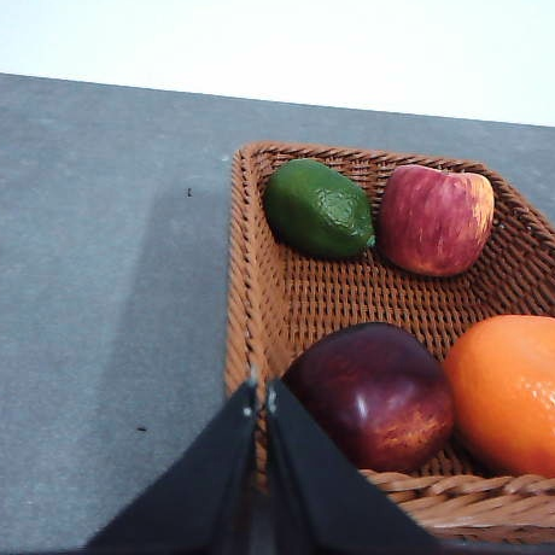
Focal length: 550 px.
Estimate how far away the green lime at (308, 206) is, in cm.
36.1
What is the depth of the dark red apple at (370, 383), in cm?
20.2
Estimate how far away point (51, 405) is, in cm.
26.2
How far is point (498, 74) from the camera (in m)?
0.697
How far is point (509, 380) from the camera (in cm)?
21.5
